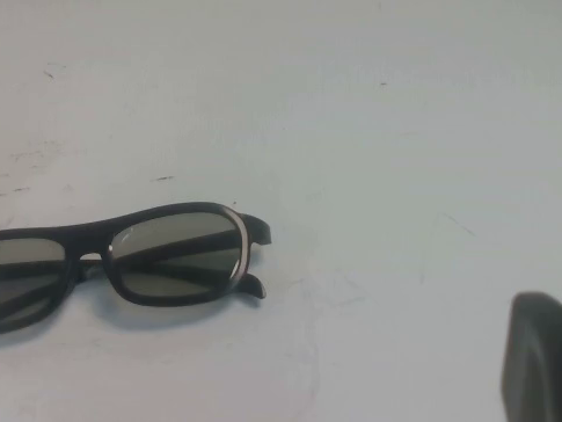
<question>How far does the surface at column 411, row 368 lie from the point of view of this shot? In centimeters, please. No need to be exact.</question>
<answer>27 cm</answer>
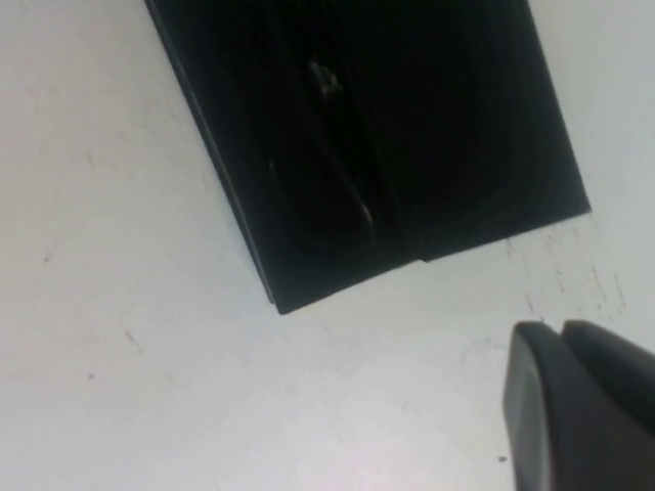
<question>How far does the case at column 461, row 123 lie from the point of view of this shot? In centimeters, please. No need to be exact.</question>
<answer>24 cm</answer>
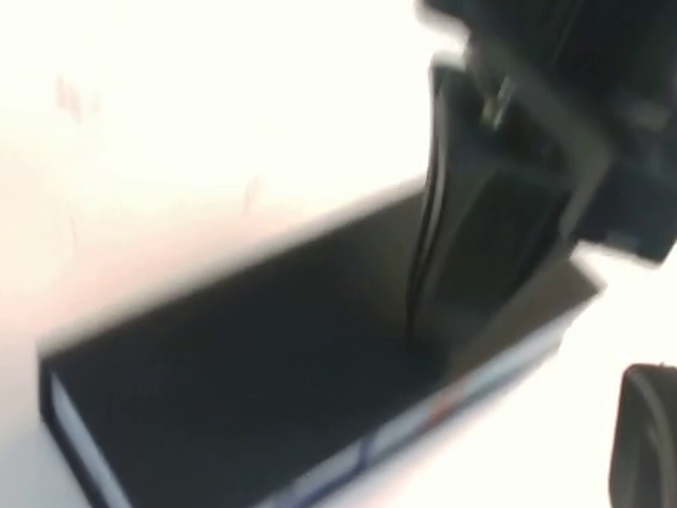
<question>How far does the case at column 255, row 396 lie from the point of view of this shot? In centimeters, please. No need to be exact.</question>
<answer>24 cm</answer>
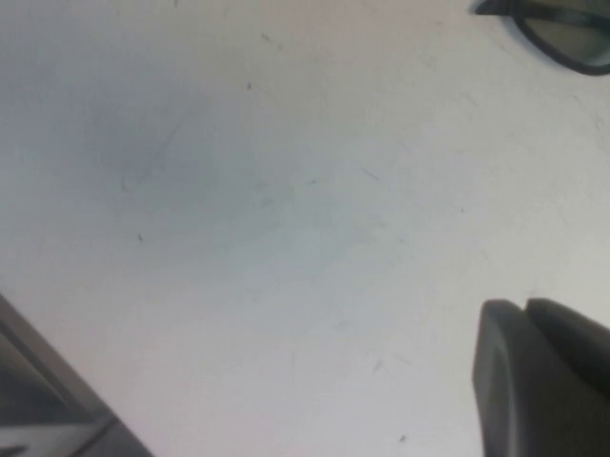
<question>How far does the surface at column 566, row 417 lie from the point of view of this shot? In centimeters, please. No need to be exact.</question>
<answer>7 cm</answer>
